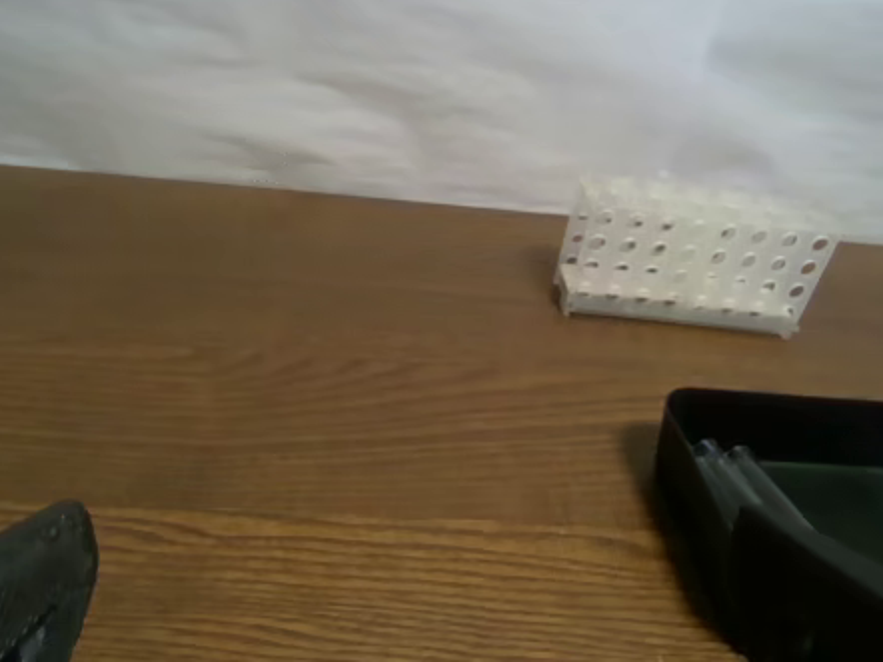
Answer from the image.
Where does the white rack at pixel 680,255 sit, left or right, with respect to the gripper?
right
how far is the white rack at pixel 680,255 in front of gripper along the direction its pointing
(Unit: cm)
36.5
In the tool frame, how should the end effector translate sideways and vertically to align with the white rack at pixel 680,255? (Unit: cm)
right 18.5, down 10.0
